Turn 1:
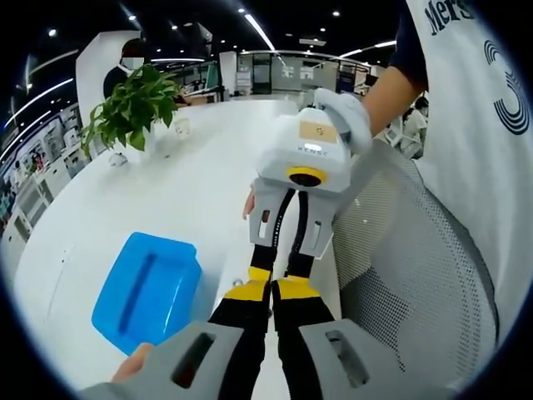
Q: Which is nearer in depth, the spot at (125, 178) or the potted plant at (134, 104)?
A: the potted plant at (134, 104)
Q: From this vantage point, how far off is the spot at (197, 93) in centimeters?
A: approximately 135.8 cm
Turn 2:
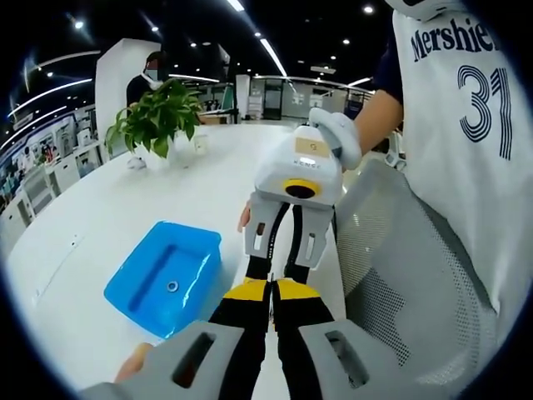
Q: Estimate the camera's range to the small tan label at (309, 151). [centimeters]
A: approximately 11.8 cm
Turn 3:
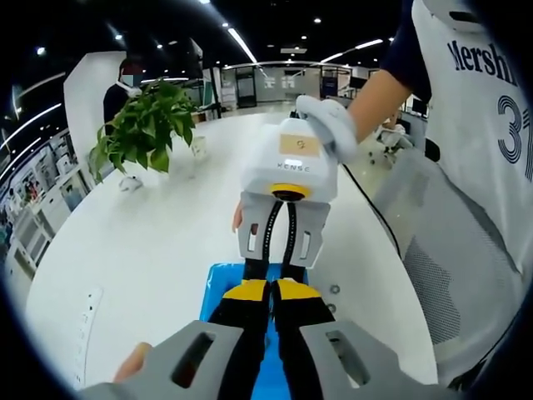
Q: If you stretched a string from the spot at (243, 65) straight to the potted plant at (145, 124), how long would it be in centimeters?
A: approximately 617.6 cm
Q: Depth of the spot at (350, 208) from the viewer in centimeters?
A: approximately 36.0 cm
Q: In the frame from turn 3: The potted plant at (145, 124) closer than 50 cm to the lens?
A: yes
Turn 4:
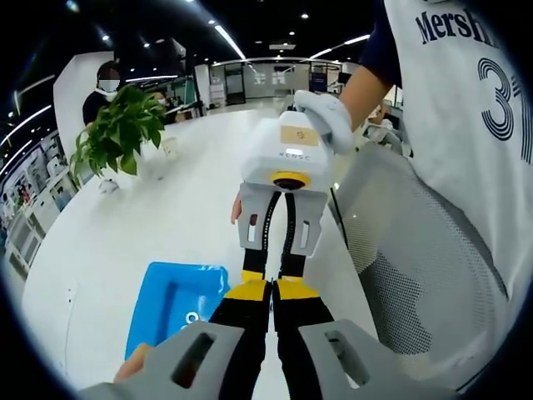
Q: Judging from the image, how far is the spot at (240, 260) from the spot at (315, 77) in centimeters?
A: approximately 617.1 cm
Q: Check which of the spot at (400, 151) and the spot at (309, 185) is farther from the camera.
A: the spot at (400, 151)
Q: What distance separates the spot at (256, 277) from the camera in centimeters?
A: approximately 15.8 cm
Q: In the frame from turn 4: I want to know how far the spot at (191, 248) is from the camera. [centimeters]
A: approximately 28.8 cm
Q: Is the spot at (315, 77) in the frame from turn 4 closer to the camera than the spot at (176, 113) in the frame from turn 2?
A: no
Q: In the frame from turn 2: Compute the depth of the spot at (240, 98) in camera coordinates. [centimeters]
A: approximately 536.2 cm
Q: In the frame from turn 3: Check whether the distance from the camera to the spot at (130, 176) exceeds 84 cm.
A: no
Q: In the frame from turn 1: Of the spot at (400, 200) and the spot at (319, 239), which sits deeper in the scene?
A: the spot at (400, 200)
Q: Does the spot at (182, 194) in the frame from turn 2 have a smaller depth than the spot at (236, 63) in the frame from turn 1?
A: yes
